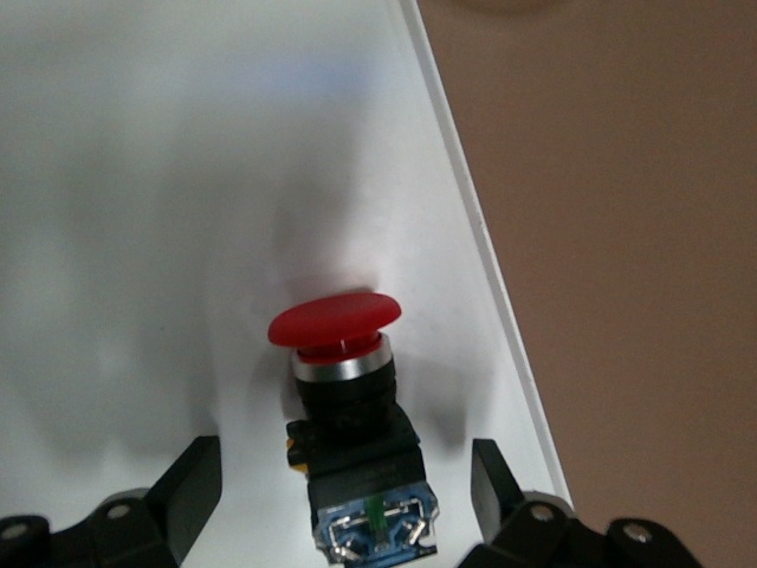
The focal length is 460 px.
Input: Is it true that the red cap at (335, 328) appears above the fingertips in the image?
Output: yep
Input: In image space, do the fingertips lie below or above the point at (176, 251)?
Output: below
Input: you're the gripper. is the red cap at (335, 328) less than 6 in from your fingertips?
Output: yep
